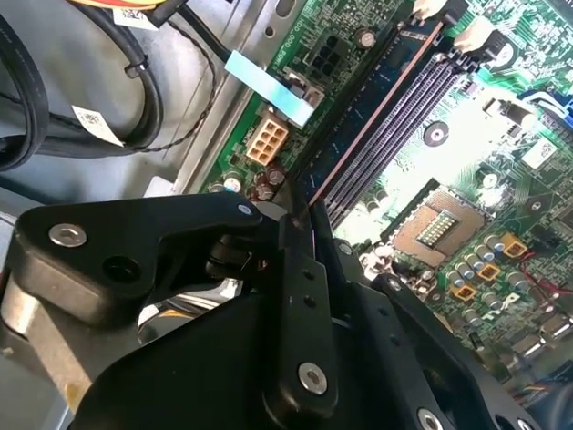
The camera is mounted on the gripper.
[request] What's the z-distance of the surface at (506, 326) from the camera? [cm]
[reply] The range from the camera to the surface at (506, 326) is 24.1 cm.
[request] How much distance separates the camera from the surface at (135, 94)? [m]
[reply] The surface at (135, 94) sits 0.161 m from the camera.
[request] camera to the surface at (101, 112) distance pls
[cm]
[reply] The depth of the surface at (101, 112) is 16.4 cm.
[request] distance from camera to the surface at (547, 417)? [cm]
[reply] The surface at (547, 417) lies at roughly 19.5 cm from the camera.
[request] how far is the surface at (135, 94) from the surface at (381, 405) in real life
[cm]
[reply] The straight-line distance between the surface at (381, 405) and the surface at (135, 94) is 15.6 cm.
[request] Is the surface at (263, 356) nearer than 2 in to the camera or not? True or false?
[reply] false
